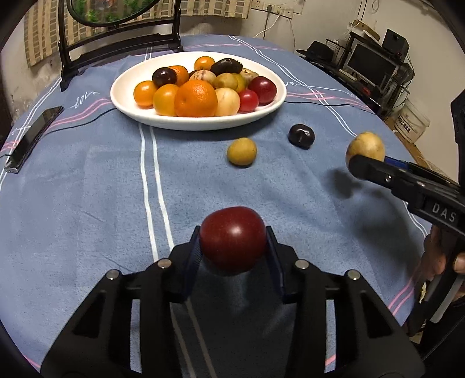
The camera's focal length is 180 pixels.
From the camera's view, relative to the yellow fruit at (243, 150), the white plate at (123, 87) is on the left.
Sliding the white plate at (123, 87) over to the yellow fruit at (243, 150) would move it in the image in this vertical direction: down.
